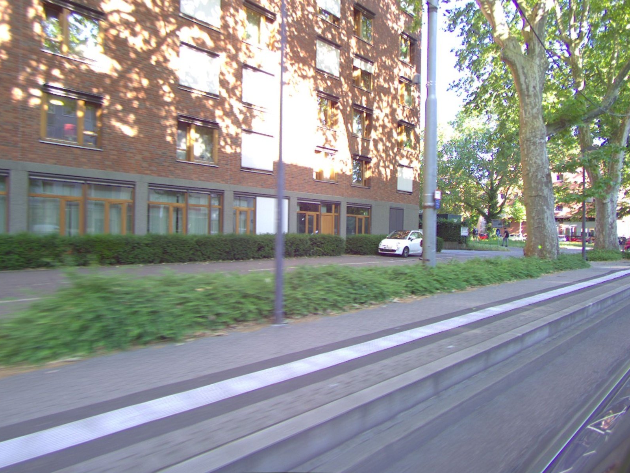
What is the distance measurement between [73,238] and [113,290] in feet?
33.0

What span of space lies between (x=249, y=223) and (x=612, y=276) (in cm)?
1396

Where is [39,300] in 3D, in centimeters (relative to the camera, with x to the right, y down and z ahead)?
(-315, 71, 427)

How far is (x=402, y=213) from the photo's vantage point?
2836 centimetres

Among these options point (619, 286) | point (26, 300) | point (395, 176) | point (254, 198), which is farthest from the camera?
point (395, 176)

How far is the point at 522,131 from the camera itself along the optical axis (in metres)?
15.3

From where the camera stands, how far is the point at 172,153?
1612cm

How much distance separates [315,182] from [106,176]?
1125cm

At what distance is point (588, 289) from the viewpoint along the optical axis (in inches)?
332

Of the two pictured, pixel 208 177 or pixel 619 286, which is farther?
pixel 208 177

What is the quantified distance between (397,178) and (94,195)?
19.7 m

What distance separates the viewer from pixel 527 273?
38.2 ft

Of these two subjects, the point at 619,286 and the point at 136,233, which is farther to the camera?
the point at 136,233

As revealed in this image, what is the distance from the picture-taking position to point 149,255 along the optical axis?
1377 centimetres

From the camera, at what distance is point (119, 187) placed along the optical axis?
15.1 m

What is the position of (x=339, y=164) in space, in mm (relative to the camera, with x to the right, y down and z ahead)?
(1412, -4158, 23528)

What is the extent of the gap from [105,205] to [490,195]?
197 ft

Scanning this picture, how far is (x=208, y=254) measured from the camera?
50.7ft

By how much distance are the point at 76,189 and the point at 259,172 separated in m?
8.29

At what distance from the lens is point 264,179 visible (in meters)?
19.6

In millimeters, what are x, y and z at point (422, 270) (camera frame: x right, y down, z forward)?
(2245, 699, 8450)

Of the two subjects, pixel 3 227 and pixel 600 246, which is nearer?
pixel 3 227

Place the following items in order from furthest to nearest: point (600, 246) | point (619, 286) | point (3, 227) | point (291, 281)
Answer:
point (600, 246) → point (3, 227) → point (619, 286) → point (291, 281)
